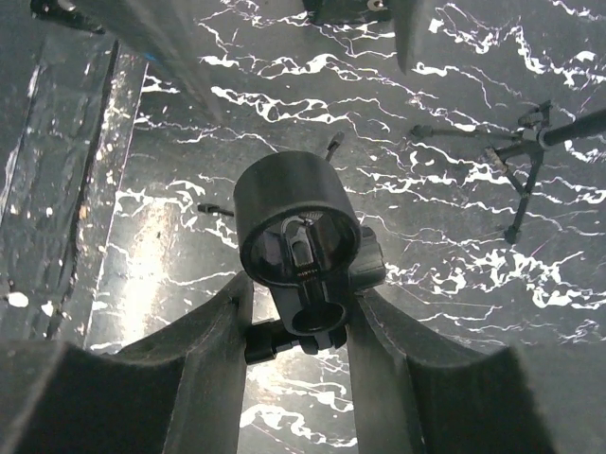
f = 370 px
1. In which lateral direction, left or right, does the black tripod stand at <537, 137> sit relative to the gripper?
Right
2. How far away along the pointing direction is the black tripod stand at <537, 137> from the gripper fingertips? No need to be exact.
22 cm
